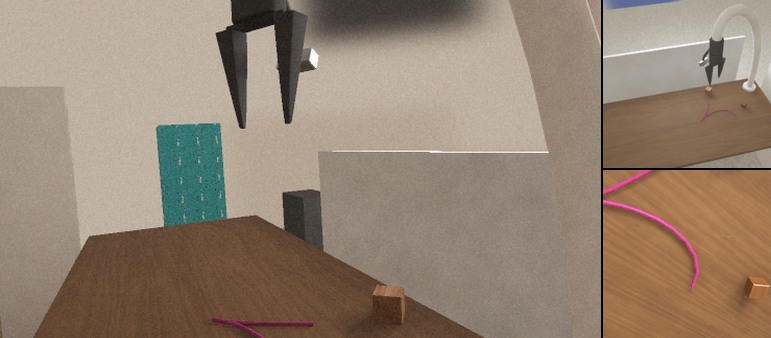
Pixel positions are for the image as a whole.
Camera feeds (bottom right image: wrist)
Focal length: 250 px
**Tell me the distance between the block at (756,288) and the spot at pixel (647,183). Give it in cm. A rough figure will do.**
approximately 22 centimetres

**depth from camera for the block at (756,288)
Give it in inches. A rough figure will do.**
approximately 16 inches

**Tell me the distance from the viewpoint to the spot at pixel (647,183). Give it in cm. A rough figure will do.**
approximately 34 centimetres

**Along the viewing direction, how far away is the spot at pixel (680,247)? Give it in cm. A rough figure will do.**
approximately 38 centimetres

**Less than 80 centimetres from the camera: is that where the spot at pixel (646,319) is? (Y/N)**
Y

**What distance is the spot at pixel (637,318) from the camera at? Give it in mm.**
approximately 424 millimetres

